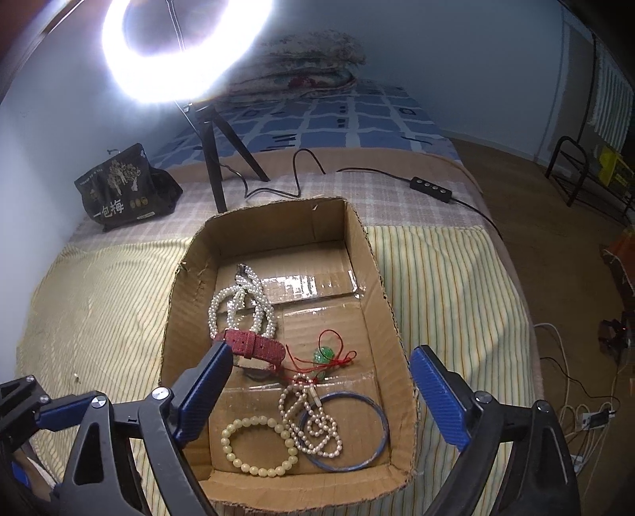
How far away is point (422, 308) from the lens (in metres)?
0.23

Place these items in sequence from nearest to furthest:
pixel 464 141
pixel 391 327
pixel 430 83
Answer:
pixel 391 327 → pixel 430 83 → pixel 464 141

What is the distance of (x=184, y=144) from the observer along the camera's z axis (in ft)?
2.22

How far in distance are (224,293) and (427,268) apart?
225mm

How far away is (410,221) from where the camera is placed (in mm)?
312

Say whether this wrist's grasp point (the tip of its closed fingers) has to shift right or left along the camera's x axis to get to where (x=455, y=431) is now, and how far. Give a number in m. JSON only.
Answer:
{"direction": "right", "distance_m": 0.046}

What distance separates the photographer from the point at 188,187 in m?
0.43

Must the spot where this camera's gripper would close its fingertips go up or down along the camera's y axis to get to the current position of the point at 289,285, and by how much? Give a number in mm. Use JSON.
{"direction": "up", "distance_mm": 26}

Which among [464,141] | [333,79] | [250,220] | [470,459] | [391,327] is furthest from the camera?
[464,141]

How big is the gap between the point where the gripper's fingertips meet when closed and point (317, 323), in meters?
0.10

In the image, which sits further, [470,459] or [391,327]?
[391,327]

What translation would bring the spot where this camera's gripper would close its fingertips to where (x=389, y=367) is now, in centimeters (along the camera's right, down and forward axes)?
(5.2, 3.2, 4.0)

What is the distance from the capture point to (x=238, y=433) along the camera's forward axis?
172 millimetres

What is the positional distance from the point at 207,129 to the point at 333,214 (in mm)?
236

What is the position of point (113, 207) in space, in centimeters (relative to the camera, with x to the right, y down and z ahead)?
(-41.5, -13.8, 34.9)

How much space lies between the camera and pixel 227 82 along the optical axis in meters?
0.77

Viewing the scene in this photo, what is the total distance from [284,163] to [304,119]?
0.36 metres

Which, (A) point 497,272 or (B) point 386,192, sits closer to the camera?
(A) point 497,272

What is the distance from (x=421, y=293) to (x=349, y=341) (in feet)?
0.30

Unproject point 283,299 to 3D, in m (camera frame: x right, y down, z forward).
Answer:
(-0.036, 0.024, 0.248)

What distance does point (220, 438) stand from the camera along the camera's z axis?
0.555ft

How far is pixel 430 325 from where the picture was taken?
21.9cm

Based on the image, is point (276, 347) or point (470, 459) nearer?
point (470, 459)

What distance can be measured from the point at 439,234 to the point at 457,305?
105mm

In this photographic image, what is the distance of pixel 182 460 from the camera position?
44mm

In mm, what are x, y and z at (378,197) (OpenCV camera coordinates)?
(90, -119, 350)

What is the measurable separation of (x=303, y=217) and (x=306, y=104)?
0.78 metres
